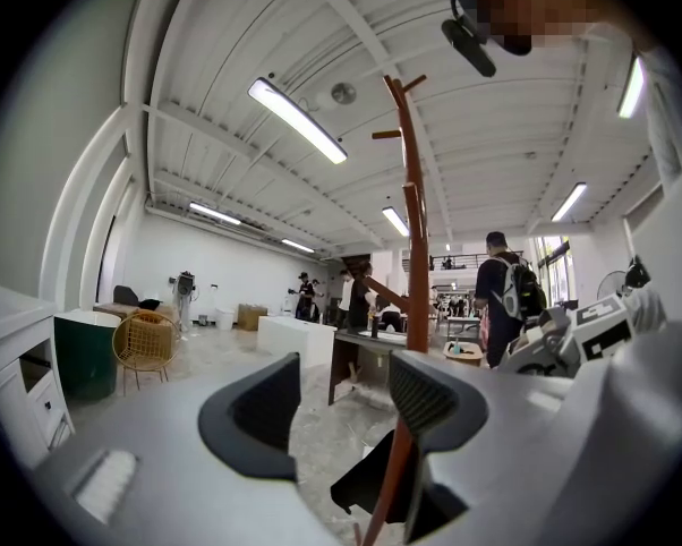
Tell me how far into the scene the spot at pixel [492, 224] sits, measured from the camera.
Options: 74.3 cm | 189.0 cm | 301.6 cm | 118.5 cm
301.6 cm
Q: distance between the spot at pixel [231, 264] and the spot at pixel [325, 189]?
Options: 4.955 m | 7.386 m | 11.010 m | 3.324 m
3.324 m
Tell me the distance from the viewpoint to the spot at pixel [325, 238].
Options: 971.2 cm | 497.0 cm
497.0 cm
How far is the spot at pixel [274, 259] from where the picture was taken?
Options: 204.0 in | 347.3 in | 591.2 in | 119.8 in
204.0 in
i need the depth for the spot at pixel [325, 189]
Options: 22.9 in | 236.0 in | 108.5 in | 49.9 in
108.5 in
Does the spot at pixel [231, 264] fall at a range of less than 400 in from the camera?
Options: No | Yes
Yes
